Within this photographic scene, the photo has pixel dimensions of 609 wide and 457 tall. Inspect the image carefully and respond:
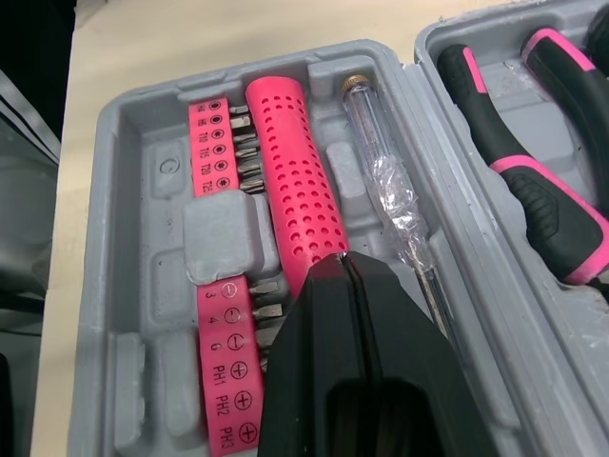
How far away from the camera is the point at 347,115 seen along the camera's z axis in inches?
5.97

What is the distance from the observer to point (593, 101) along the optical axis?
136mm

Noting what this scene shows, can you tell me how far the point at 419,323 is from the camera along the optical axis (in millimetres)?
67

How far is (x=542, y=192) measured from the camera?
119 millimetres

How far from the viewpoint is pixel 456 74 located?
149 mm

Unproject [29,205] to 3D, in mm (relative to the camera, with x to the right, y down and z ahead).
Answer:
(-189, -16, 250)

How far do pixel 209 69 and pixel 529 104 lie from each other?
5.81 inches

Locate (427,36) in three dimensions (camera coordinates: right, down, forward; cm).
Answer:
(5.0, -8.0, 15.5)

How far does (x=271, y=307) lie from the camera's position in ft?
0.38

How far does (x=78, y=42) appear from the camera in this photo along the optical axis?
0.21 m

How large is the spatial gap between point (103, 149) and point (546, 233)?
6.24 inches

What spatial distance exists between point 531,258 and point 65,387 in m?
0.16

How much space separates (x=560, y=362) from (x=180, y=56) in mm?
210

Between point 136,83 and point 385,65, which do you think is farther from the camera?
point 136,83

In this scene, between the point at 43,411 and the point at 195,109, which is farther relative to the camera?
the point at 195,109

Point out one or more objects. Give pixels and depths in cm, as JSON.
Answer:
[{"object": "unclosed tool case", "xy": [123, 133], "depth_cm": 15.1}, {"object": "hammer", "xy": [285, 180], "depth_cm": 12.7}]

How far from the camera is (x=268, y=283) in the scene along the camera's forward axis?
11.9cm

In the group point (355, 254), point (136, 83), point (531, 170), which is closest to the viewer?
point (355, 254)
